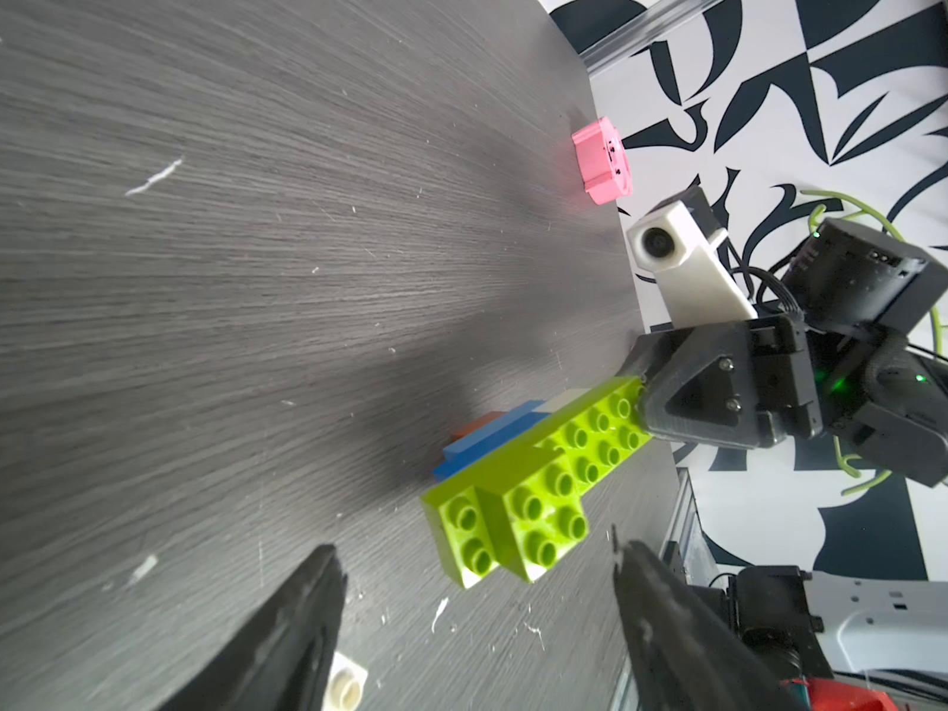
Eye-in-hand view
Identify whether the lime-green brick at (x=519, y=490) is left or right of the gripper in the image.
Right
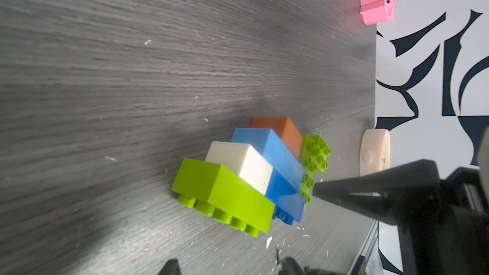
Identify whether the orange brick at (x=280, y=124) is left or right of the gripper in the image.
Right
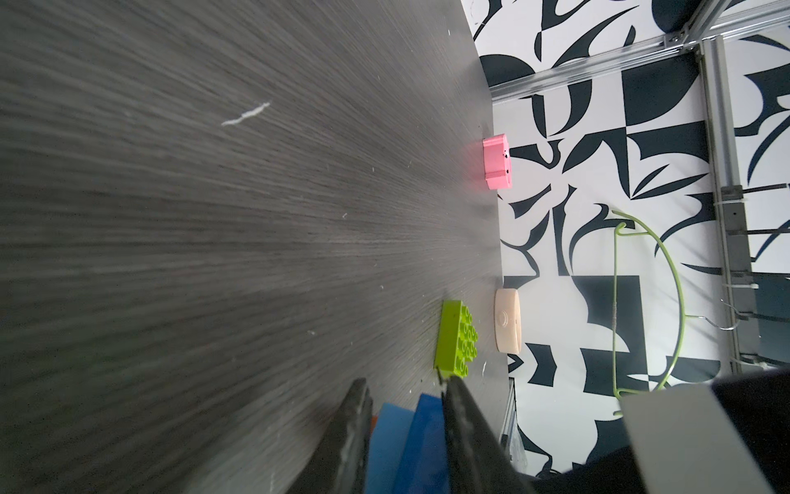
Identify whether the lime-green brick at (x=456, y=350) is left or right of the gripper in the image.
Right
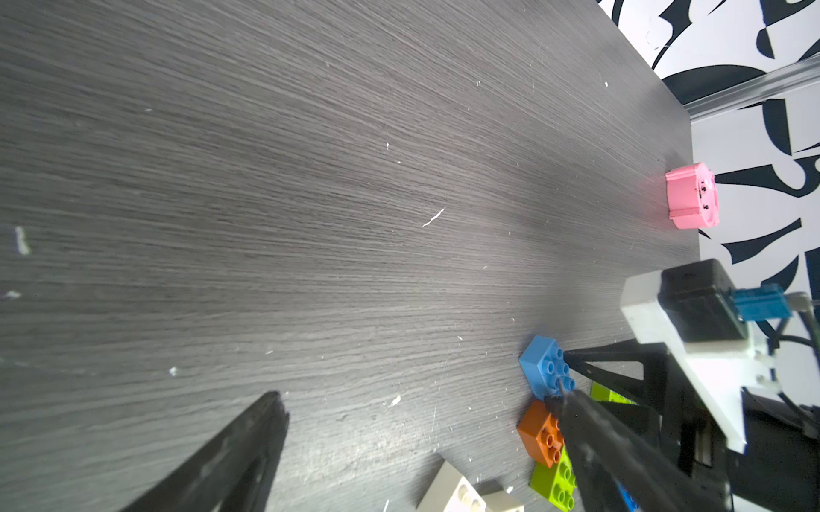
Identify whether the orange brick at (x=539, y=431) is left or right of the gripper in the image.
Right
